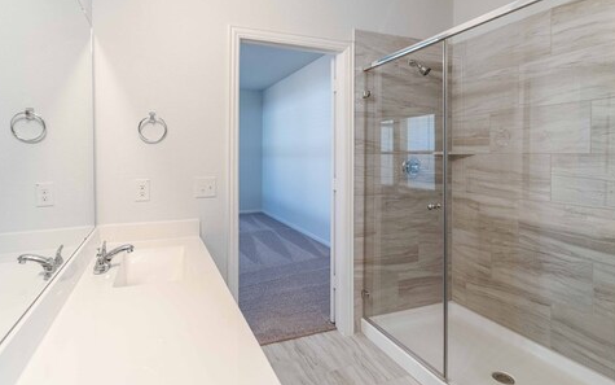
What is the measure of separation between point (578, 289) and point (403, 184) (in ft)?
3.66

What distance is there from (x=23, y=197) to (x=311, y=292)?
2.41 m

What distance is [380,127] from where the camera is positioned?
2.39 metres

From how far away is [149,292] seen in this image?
1116mm

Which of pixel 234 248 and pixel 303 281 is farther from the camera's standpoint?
pixel 303 281

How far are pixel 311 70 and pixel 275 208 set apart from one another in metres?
2.63

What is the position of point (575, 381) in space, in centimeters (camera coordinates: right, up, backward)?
(143, -101, -197)

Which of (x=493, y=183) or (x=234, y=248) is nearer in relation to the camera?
(x=234, y=248)

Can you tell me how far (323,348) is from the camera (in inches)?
87.6

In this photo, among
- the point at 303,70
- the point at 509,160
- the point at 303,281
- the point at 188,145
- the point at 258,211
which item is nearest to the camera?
the point at 188,145

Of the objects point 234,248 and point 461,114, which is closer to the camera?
point 234,248

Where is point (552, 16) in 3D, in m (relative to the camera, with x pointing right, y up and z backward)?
(1.42, 1.04, -1.97)

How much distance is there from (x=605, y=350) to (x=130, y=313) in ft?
7.66

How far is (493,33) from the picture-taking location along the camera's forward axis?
2239mm

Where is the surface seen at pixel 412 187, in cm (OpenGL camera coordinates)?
(77, 5, -250)

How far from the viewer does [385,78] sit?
2.33 metres

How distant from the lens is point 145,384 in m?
0.69

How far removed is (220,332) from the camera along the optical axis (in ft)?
2.89

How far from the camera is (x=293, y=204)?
5.43m

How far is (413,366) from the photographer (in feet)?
6.59

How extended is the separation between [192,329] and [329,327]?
1733 mm

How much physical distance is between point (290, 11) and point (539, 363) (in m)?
2.61

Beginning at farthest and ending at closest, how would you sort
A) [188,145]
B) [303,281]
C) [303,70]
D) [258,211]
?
[258,211], [303,70], [303,281], [188,145]
